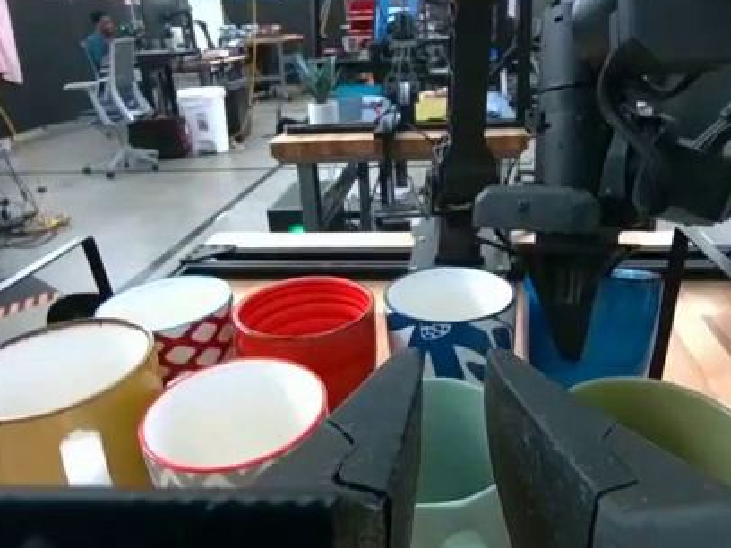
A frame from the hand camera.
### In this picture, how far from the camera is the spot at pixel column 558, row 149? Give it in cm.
~32.8 cm

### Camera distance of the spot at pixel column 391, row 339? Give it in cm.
~36.2 cm

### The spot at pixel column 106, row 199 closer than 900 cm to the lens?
Yes

